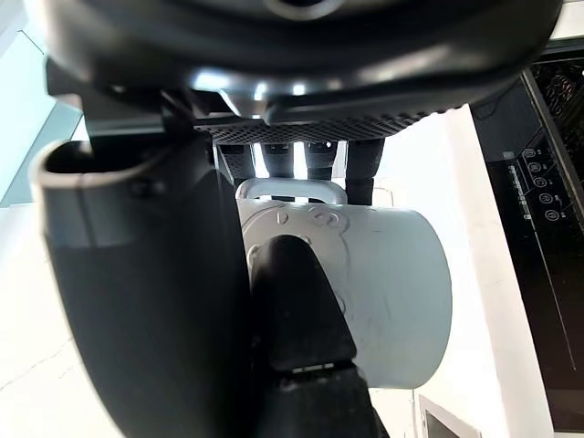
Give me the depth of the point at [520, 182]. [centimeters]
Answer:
39.1cm
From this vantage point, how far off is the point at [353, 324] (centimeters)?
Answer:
8.7cm
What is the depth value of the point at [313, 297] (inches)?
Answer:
2.4in
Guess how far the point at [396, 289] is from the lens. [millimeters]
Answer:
91mm
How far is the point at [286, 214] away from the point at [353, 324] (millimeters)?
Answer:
44mm
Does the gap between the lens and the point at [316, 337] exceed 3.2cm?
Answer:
yes
